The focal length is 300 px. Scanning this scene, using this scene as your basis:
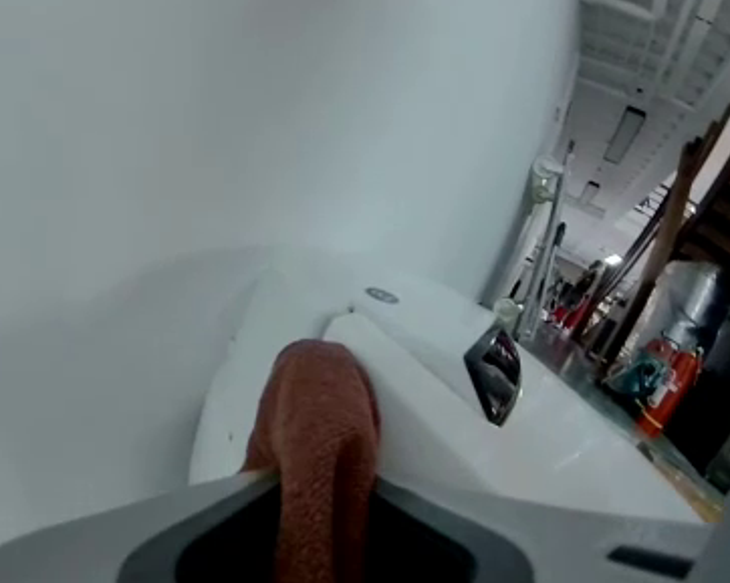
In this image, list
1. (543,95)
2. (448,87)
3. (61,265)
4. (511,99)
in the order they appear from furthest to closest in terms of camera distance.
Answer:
(543,95), (511,99), (448,87), (61,265)

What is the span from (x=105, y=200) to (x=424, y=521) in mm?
226

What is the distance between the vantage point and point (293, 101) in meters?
0.237

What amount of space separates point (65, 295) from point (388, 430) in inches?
8.31

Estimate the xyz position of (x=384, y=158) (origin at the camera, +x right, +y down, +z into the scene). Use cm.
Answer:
(2.7, -17.3, 38.8)

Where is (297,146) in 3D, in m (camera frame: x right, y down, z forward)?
(-0.058, -0.134, 0.263)

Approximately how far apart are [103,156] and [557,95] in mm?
2265

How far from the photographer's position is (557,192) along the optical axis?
5.034 feet

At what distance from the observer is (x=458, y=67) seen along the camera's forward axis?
45.0 centimetres

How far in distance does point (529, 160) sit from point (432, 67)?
4.267 ft

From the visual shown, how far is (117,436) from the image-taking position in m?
0.209

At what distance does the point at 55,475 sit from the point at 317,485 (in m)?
0.285

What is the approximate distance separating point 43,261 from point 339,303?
7.17 inches

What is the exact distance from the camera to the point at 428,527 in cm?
6.4

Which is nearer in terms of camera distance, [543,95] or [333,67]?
[333,67]

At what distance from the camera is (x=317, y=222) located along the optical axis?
33.2 cm

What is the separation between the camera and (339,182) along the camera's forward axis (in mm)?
335

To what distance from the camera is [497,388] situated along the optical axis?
160 millimetres

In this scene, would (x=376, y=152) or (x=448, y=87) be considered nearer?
(x=376, y=152)

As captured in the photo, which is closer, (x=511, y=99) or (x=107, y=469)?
(x=107, y=469)

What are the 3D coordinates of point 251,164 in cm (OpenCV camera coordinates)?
(-9.0, -10.6, 23.0)

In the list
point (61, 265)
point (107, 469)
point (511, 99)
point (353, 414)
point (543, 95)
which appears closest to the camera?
point (353, 414)

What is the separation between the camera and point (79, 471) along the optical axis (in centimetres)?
17.8
